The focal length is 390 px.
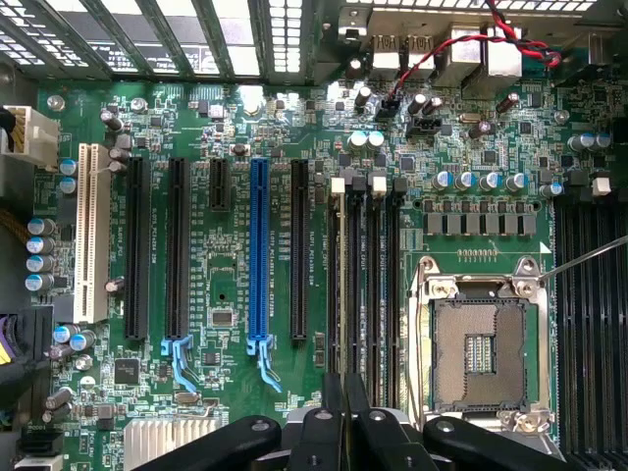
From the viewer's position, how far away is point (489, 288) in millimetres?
207

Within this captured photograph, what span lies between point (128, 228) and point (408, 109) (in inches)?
6.27

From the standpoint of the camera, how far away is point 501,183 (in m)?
0.210

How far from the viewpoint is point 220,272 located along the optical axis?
0.200 metres

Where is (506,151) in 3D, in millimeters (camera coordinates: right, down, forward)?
(107, -49, 212)

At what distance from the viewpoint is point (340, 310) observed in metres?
0.199

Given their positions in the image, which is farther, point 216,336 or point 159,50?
point 216,336

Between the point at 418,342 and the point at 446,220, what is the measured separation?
0.216ft

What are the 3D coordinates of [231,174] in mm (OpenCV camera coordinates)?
(-43, -35, 203)

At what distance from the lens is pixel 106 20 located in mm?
152

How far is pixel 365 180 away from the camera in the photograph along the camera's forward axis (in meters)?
0.190

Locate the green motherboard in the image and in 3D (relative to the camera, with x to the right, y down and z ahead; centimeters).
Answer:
[226, 246], at (-4.5, 0.4, 20.1)

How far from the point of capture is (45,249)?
18.9 centimetres

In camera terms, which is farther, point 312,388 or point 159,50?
point 312,388

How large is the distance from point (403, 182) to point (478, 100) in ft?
0.234

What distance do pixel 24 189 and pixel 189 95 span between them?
0.096m

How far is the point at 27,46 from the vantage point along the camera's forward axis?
0.557 ft
